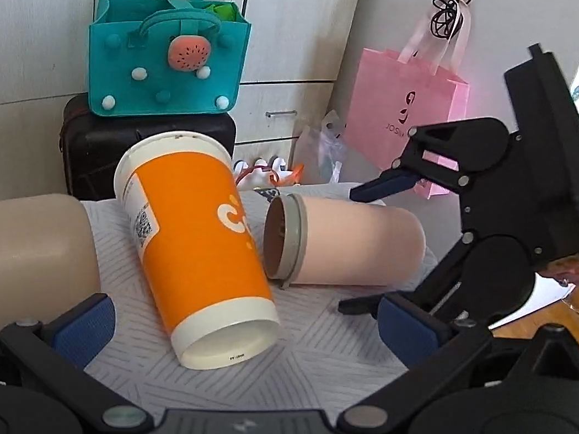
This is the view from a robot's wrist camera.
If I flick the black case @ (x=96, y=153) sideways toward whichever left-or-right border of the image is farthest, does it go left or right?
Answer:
right
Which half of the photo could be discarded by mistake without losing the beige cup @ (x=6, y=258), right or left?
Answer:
right
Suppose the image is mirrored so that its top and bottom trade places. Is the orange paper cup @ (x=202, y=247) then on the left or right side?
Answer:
left
